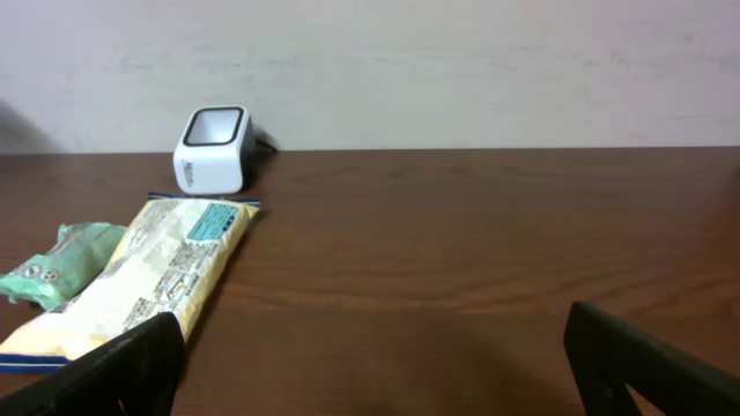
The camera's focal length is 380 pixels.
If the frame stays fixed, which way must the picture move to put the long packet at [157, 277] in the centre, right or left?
right
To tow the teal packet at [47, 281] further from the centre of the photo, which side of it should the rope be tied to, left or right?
left
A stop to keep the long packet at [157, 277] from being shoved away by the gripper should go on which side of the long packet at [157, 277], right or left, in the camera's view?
left
